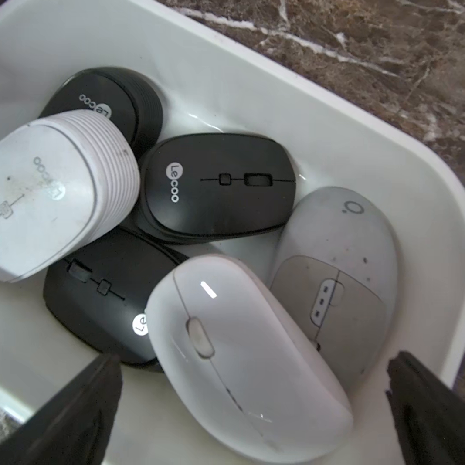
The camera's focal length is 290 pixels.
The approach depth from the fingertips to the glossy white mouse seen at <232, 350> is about 1.8 centimetres.
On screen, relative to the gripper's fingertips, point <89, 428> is lower.
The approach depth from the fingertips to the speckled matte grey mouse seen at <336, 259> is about 5.6 centimetres.
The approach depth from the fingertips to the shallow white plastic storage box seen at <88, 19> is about 12.3 centimetres.
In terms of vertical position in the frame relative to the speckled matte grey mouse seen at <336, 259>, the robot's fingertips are further down.
